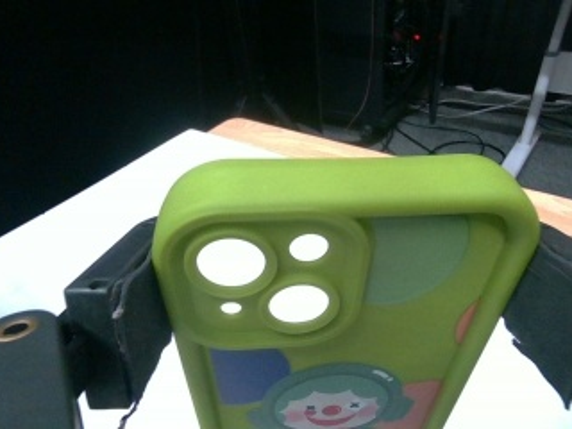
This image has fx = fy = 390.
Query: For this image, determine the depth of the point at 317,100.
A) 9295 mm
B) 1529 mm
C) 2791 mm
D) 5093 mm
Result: B
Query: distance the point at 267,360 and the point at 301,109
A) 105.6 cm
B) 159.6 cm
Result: B
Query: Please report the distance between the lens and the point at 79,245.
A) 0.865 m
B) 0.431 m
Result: B
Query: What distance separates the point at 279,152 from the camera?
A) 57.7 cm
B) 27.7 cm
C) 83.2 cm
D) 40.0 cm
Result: A
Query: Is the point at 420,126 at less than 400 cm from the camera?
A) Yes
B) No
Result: A
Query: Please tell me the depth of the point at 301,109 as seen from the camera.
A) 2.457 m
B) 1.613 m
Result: B
